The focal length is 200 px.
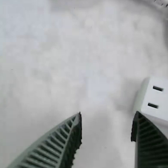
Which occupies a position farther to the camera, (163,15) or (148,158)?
(163,15)

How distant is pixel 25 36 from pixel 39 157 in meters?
0.133

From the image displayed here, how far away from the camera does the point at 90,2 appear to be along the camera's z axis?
0.603ft

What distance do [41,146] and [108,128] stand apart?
69mm

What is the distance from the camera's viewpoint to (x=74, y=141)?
4.22 inches

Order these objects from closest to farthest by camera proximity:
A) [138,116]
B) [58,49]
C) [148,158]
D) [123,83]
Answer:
[148,158] → [138,116] → [123,83] → [58,49]

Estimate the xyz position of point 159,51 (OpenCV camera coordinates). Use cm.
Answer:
(6.2, -2.7, 15.8)

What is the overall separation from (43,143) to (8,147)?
0.084m

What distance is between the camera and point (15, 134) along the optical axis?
16.9 centimetres

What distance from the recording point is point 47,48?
182 millimetres

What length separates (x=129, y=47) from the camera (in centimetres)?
16.5

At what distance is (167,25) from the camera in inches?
6.38

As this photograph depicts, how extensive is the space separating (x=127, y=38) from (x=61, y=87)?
71mm

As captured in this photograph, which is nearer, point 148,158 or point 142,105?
point 148,158

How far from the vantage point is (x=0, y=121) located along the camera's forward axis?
0.574 feet

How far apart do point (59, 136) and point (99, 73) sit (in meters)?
0.076

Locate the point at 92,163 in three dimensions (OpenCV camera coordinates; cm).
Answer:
(0.6, 6.1, 15.0)

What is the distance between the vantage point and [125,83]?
0.519 ft

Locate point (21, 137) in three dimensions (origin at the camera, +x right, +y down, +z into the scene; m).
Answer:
(-0.053, 0.045, 0.167)

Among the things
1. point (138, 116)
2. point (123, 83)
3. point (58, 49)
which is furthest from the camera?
point (58, 49)

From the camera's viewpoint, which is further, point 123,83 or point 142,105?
point 123,83

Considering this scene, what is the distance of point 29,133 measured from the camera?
0.166 m
